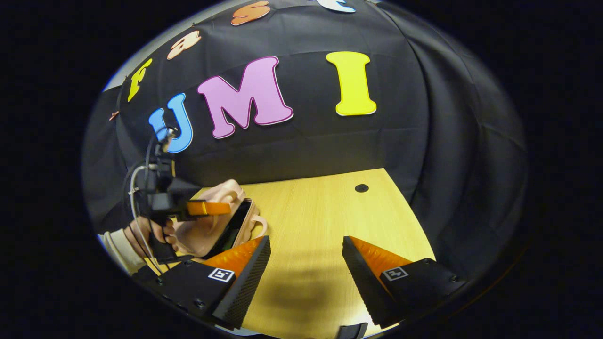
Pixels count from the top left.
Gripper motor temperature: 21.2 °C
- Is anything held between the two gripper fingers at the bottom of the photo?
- No, the fingers are open with nothing held between them.
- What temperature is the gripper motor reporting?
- The gripper motor is reporting 21.2 °C.
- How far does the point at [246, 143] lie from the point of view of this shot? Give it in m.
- around 0.589 m
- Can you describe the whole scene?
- A fisheye view shows a light wooden table in front of a black fabric backdrop decorated with colorful letters. At the left, a hand holds a second gripper device next to some pinkish-beige items and a dark flat object. Two black and orange gripper fingers reach in from the bottom of the view.
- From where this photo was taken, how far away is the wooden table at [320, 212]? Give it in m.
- around 0.496 m
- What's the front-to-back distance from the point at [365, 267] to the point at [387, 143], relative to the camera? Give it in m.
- around 0.487 m
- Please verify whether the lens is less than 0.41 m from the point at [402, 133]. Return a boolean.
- false
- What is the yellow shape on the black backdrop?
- It is a letter I.
